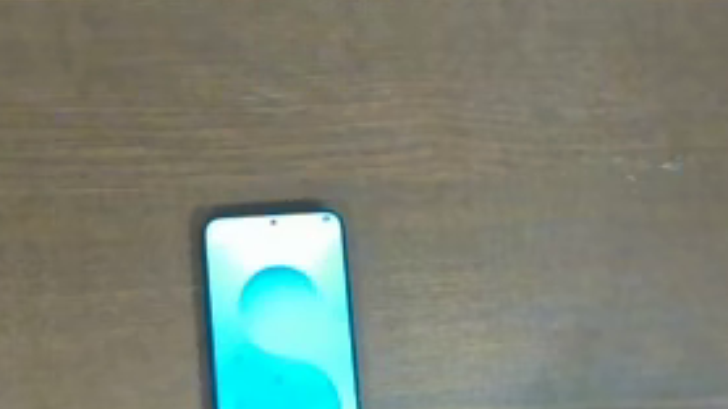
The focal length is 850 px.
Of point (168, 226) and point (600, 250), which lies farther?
point (600, 250)

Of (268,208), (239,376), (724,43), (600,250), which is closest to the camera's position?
(239,376)

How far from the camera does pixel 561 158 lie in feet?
1.683

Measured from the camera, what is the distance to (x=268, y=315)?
43.4 cm

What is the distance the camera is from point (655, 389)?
0.508 m

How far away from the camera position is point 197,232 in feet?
1.438

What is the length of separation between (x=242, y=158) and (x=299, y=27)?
0.269 feet

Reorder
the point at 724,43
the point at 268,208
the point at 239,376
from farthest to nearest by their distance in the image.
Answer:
1. the point at 724,43
2. the point at 268,208
3. the point at 239,376

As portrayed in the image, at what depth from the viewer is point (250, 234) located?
438mm

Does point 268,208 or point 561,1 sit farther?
point 561,1

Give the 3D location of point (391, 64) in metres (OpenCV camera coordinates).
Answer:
(0.013, -0.078, 0.489)

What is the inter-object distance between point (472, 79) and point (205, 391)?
231mm

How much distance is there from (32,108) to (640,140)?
0.348 meters

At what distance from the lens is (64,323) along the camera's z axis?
1.342 ft

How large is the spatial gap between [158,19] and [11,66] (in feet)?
0.269

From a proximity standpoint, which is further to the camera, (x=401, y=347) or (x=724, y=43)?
(x=724, y=43)

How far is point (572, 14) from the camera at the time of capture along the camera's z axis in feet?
1.744

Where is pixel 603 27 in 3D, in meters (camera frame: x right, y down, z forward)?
(0.139, -0.104, 0.536)

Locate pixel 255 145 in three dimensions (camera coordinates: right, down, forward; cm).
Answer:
(-6.0, -3.2, 45.6)

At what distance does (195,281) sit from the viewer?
43.4 centimetres

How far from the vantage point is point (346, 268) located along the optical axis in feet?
1.488

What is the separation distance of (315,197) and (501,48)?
144mm

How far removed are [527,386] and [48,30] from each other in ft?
1.058
